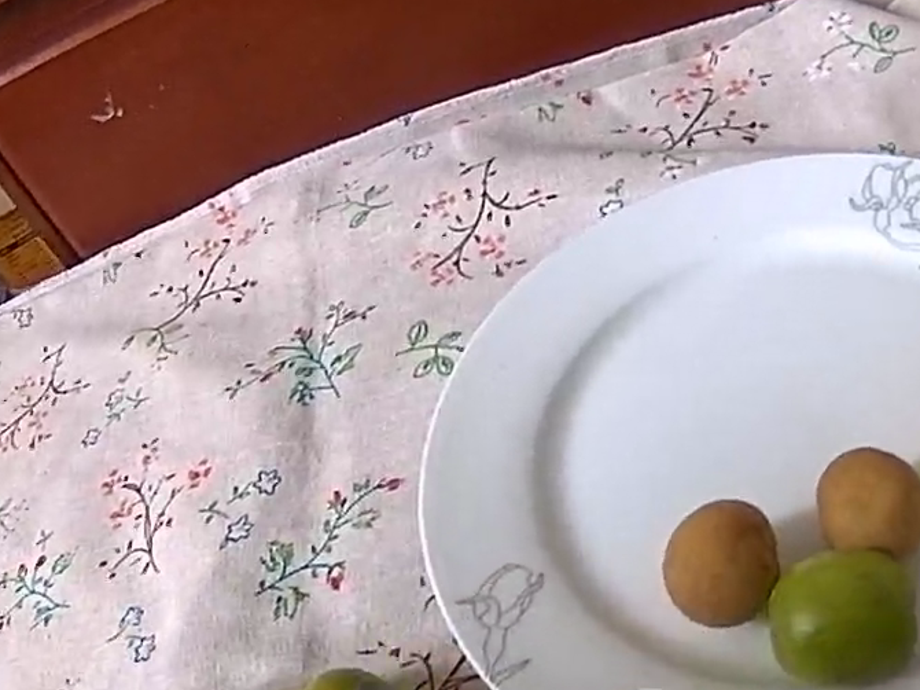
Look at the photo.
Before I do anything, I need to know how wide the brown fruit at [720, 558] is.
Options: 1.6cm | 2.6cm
2.6cm
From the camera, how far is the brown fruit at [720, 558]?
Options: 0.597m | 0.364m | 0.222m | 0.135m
0.222m
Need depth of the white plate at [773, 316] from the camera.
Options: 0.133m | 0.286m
0.286m
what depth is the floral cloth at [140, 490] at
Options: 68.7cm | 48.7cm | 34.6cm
34.6cm
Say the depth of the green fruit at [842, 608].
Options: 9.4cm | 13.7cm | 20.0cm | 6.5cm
20.0cm
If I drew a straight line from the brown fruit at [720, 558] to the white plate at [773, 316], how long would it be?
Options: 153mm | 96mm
96mm
